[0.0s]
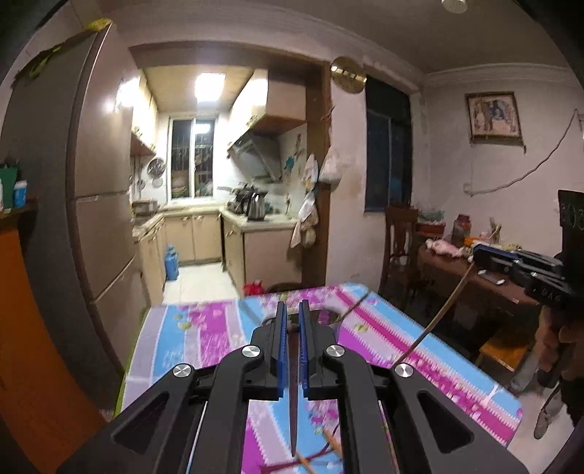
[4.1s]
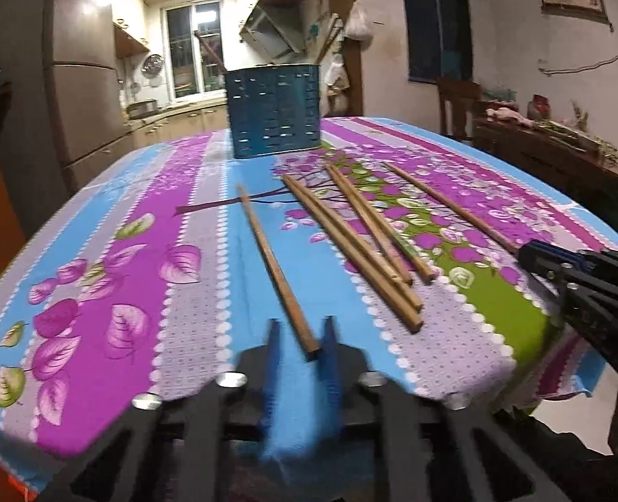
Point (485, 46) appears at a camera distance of 1.51 meters.
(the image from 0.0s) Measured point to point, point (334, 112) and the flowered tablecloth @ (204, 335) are 1.64 meters apart.
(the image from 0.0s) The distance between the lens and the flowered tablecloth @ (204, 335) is 0.52 meters.
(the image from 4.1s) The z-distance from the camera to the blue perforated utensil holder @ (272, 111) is 0.38 meters.
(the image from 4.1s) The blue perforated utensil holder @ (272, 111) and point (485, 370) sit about 0.41 meters from each other.
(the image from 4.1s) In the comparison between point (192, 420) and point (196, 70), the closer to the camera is point (192, 420).
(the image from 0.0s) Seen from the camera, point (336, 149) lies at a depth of 1.52 meters.
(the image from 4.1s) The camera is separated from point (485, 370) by 0.11 meters.
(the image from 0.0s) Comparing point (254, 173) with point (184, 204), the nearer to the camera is point (254, 173).
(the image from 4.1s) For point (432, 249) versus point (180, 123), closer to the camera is point (432, 249).
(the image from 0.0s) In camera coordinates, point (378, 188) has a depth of 1.91 meters.
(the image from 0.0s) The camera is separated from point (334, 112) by 1.44 meters.
